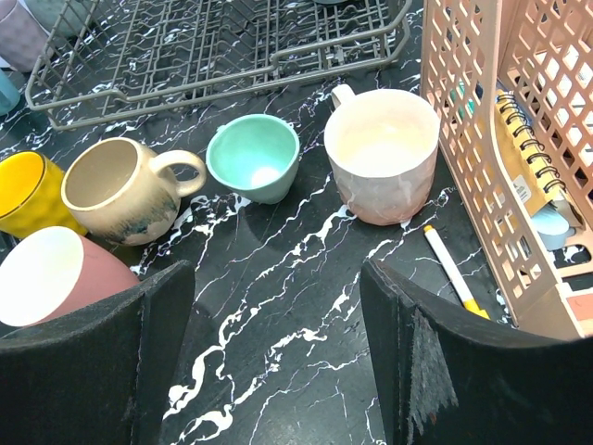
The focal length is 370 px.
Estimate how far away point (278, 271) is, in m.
0.346
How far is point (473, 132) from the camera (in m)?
0.276
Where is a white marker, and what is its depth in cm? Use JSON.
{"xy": [431, 234], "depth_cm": 31.7}
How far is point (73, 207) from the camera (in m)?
0.326
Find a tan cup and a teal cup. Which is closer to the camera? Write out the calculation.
Tan cup: pixel (122, 190), depth ≈ 32.2 cm
Teal cup: pixel (252, 155), depth ≈ 38.9 cm
Comparison: 32.2 < 38.9
Closer: tan cup
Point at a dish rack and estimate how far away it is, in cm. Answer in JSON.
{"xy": [131, 59], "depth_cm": 57.9}
